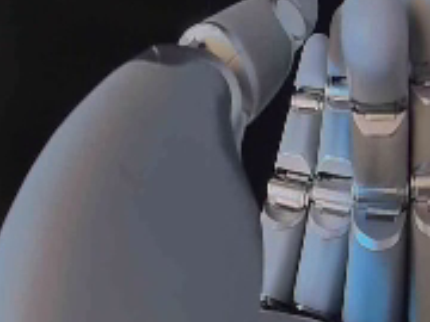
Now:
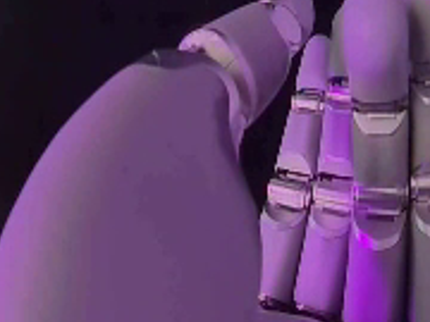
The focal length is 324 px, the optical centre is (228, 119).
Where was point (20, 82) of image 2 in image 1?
[19, 108]
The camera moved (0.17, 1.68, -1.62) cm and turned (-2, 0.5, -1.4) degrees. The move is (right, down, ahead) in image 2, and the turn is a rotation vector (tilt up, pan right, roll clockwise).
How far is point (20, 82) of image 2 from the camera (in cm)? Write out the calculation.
Same point in image 1: (19, 108)
Lens distortion: too large to triangulate
Depth by eye ~ 71.6 cm
